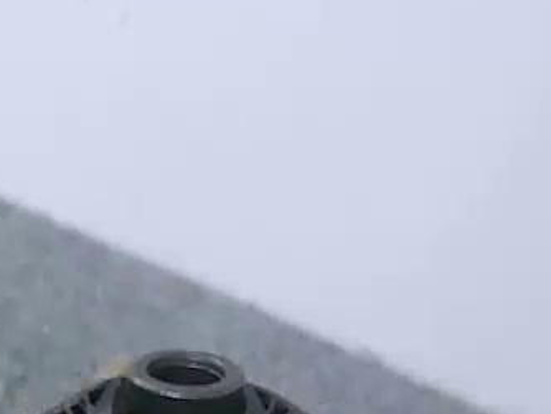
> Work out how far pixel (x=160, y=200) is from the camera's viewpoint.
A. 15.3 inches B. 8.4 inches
A
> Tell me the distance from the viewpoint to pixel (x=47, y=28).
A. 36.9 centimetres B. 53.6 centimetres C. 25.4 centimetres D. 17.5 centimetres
A
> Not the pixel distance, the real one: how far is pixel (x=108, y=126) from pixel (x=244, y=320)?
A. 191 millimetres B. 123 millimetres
B
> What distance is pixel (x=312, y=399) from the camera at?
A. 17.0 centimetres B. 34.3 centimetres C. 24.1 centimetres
B
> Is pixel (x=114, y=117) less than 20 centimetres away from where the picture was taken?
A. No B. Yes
A
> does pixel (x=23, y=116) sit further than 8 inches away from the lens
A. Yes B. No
A
